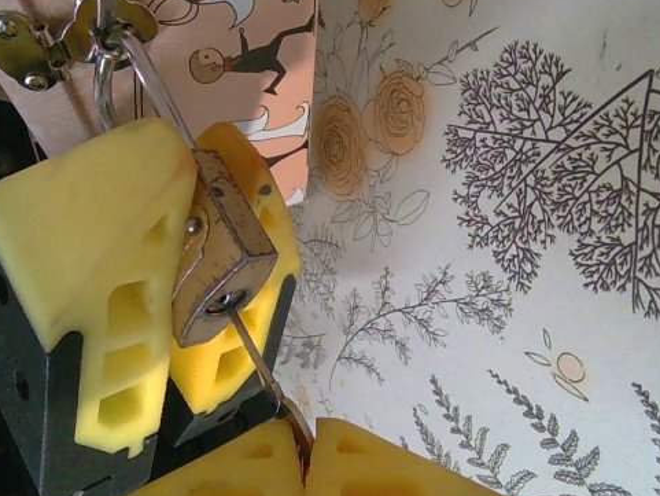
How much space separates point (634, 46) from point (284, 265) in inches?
3.25

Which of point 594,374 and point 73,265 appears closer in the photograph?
point 73,265

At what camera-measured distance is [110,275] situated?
0.281ft

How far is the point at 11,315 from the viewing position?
3.52 inches

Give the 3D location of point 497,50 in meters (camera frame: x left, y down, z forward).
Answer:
(-0.041, -0.049, 0.135)

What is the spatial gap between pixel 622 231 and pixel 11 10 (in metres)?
0.14

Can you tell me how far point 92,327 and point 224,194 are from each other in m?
0.03

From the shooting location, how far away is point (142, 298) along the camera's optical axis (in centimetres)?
9.5

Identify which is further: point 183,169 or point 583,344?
point 583,344

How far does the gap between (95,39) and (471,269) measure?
114 millimetres

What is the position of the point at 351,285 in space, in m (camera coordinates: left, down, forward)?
(-0.009, 0.015, 0.219)

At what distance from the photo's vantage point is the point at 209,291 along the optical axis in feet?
0.30

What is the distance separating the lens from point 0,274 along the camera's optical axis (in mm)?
90

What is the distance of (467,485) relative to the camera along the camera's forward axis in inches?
2.73

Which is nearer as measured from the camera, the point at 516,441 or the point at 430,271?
the point at 516,441

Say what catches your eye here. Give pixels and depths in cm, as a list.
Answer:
- metal clasp (19, 50): 11.4 cm
- key (255, 356): 10.6 cm
- padlock (222, 248): 9.0 cm

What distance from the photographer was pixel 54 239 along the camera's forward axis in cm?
8.6

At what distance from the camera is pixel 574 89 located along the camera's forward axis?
0.12 m
